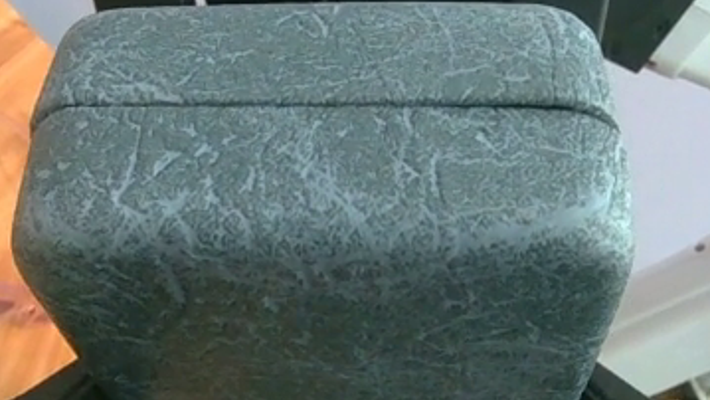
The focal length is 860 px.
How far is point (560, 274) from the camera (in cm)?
7.9
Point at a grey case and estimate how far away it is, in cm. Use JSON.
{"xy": [325, 218], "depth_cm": 7.8}
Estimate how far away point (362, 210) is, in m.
0.078
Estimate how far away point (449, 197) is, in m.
0.078
